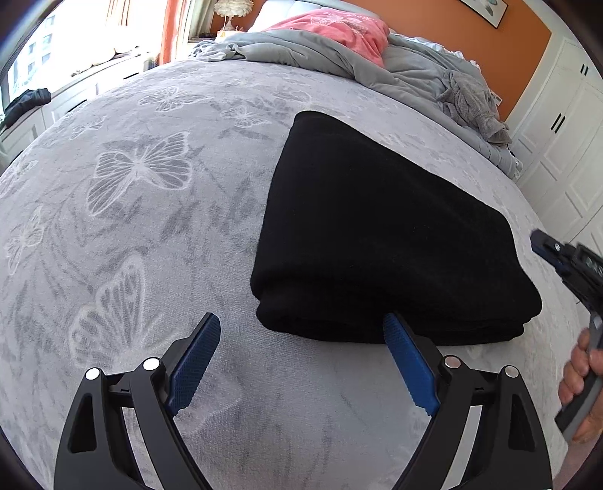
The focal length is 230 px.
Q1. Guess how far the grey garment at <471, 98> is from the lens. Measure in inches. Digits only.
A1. 29.3

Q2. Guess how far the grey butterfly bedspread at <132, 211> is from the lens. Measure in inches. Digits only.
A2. 5.9

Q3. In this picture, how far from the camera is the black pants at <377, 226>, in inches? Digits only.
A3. 5.0

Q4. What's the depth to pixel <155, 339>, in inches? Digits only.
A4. 4.3

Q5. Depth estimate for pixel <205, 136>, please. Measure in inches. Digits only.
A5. 9.1

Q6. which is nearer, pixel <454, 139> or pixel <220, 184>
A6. pixel <220, 184>

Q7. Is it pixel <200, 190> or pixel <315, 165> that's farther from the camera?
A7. pixel <200, 190>

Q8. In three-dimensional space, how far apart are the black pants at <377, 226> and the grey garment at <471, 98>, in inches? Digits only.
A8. 50.3

